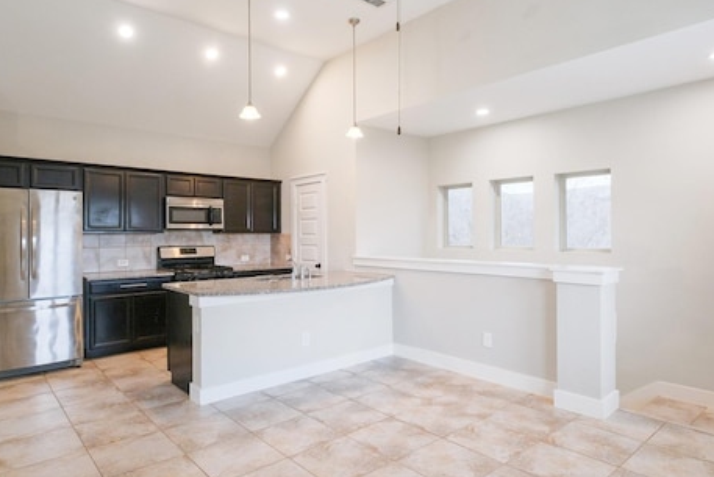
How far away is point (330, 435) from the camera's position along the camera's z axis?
3219mm

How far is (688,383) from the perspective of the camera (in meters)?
4.35

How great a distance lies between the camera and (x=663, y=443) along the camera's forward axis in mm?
3147

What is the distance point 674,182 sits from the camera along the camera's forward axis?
14.4ft

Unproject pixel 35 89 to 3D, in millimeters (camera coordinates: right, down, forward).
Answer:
(-3594, -1654, 5079)

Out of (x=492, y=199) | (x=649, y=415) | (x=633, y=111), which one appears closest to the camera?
(x=649, y=415)

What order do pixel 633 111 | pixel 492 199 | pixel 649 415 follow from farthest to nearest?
pixel 492 199 > pixel 633 111 > pixel 649 415

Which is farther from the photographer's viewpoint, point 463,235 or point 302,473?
point 463,235

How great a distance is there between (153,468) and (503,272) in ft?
10.5

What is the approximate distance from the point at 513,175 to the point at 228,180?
12.5ft

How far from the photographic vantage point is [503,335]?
14.2 feet

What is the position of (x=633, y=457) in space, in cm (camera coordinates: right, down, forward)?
(174, 138, 295)

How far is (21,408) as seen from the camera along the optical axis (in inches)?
145

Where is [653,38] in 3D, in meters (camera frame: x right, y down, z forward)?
(2.07, -1.39, 3.29)

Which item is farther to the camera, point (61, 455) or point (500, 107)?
point (500, 107)

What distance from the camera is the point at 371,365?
4.93 metres

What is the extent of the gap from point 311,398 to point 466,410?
129 centimetres

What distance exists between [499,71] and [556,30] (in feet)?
1.79

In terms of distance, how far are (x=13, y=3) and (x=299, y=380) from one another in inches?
173

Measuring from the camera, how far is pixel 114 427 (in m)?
3.33

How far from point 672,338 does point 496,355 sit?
1.68 m

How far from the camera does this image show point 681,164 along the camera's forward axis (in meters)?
4.33

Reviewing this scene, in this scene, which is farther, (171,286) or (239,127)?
(239,127)
